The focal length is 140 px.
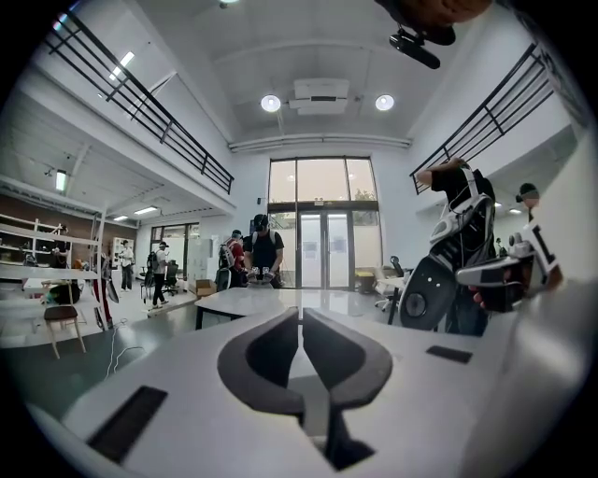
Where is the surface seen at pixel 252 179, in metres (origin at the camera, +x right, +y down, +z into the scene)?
(-1.533, -1.998, 4.386)

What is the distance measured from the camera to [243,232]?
415.3 centimetres

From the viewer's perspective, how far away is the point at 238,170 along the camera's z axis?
14.620 ft

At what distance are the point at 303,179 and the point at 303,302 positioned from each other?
4.370 metres

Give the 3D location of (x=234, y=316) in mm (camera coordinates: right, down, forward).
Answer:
(-401, 485, 768)

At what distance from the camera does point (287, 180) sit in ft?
15.052

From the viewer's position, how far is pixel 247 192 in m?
4.326

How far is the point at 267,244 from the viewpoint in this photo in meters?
1.817

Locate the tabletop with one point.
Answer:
[279,300]

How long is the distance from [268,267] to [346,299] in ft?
3.477

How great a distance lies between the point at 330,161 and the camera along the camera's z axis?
4629mm

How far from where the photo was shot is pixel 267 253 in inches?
71.21

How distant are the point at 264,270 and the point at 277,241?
0.426m

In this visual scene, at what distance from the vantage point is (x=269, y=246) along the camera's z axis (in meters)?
1.818
